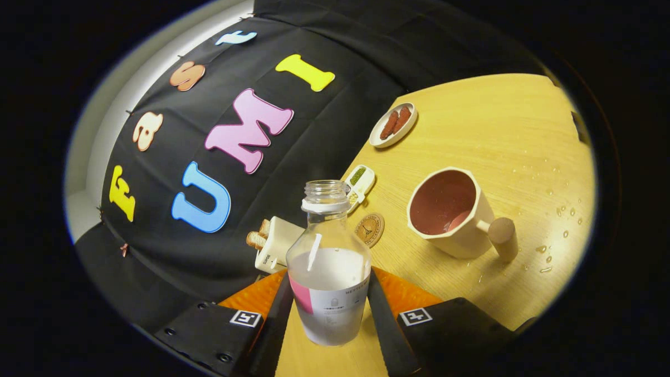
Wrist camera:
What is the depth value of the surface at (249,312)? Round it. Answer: 7 cm, roughly.
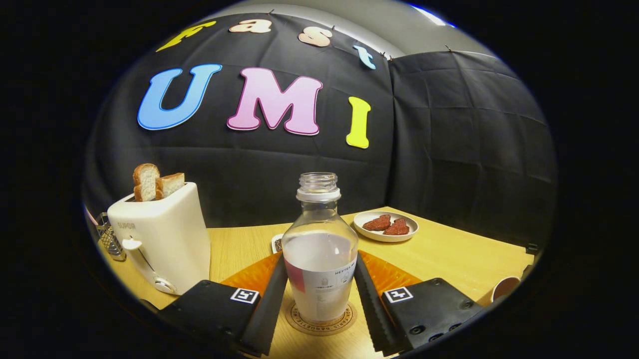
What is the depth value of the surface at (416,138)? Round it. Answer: 89 cm, roughly.
